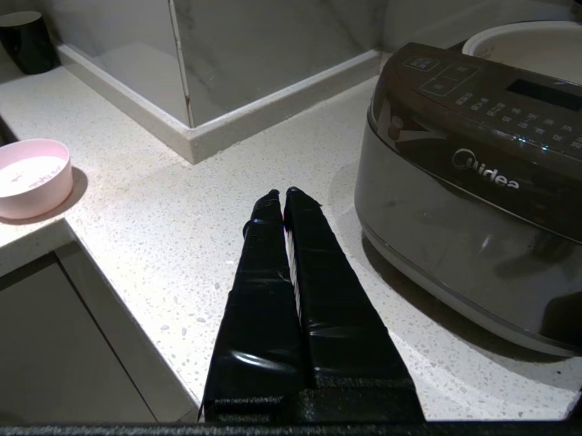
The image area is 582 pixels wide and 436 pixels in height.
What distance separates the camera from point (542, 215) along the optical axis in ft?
0.728

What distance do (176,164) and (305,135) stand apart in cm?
18.6

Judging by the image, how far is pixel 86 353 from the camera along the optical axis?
59.0 centimetres

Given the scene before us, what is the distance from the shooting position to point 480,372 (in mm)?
316

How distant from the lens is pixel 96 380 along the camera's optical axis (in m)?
0.637

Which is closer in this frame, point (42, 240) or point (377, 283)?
point (377, 283)

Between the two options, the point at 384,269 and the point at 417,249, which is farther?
the point at 384,269

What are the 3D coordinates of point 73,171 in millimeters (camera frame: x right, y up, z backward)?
(-292, 63, -498)

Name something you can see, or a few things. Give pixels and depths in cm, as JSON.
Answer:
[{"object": "rice cooker", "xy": [498, 200], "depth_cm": 23.4}, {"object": "bench", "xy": [158, 231], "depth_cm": 41.9}]

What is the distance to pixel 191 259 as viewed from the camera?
390 millimetres

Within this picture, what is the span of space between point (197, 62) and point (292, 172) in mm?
175

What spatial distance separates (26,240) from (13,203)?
0.044 metres

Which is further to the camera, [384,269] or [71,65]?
[71,65]

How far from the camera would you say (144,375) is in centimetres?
72.3

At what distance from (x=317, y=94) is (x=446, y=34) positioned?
21.4cm

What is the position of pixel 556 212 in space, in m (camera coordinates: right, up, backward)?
(0.139, 0.003, -0.217)

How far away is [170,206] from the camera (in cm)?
44.9

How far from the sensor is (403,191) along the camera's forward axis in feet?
0.934
